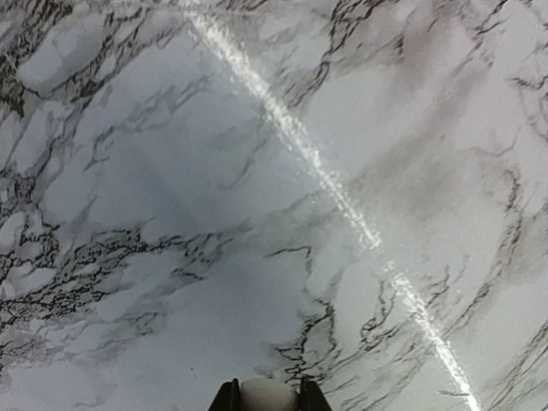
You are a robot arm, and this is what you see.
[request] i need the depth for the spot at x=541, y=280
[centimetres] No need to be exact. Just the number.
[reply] 14
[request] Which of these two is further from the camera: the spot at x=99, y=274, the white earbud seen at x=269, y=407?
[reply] spot at x=99, y=274
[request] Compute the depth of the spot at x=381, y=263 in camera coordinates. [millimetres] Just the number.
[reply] 129
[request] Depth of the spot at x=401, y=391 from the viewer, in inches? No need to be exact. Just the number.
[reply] 6
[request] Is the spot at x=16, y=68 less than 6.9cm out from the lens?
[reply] nope
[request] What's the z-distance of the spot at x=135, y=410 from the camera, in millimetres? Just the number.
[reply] 137
